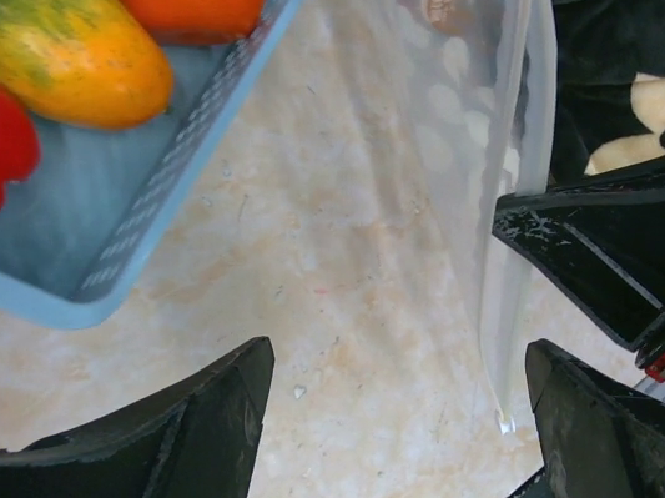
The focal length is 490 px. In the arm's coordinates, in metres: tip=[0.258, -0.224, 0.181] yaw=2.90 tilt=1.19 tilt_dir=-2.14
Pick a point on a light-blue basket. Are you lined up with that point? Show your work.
Light-blue basket: at (79, 231)
Where the gripper would land if lowered straight down: (216, 368)
Error right in the image ≈ -0.076 m
Error up in the image ≈ 0.065 m
Image right, in the arm's axes = (cos(yaw), sin(yaw)) = (cos(2.90), sin(2.90)) = (-0.971, 0.239)
Image up, in the arm's axes = (-sin(yaw), cos(yaw)) = (-0.239, -0.971)
Move = error right × image right + error up × image up = -0.076 × (-0.971, 0.239) + 0.065 × (-0.239, -0.971) = (0.058, -0.081) m
Target = tip + move = (0.258, -0.224) + (0.058, -0.081) = (0.316, -0.305) m
Distance to move = √(0.058² + (-0.081)²) = 0.100 m
Lined up (within 0.02 m)? 0.100 ≥ 0.02, so no
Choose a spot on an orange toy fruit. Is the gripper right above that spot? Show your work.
Orange toy fruit: at (181, 16)
Where the gripper would land if lowered straight down: (216, 368)
Error right in the image ≈ -0.051 m
Error up in the image ≈ 0.161 m
Image right, in the arm's axes = (cos(yaw), sin(yaw)) = (cos(2.90), sin(2.90)) = (-0.971, 0.239)
Image up, in the arm's axes = (-sin(yaw), cos(yaw)) = (-0.239, -0.971)
Move = error right × image right + error up × image up = -0.051 × (-0.971, 0.239) + 0.161 × (-0.239, -0.971) = (0.011, -0.169) m
Target = tip + move = (0.258, -0.224) + (0.011, -0.169) = (0.269, -0.393) m
Distance to move = √(0.011² + (-0.169)²) = 0.169 m
Lined up (within 0.02 m)? 0.169 ≥ 0.02, so no
